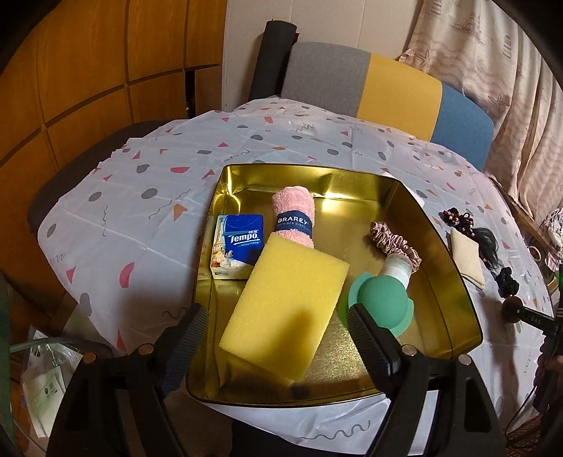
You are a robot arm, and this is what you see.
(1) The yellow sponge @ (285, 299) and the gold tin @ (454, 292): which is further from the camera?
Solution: The gold tin, by depth.
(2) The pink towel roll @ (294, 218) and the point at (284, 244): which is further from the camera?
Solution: The pink towel roll @ (294, 218), by depth.
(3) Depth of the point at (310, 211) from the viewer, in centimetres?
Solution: Its depth is about 23.8 cm.
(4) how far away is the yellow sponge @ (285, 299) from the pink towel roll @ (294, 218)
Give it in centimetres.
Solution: Close to 9.3 cm.
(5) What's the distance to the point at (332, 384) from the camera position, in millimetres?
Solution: Depth: 157 mm.
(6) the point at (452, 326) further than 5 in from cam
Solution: yes
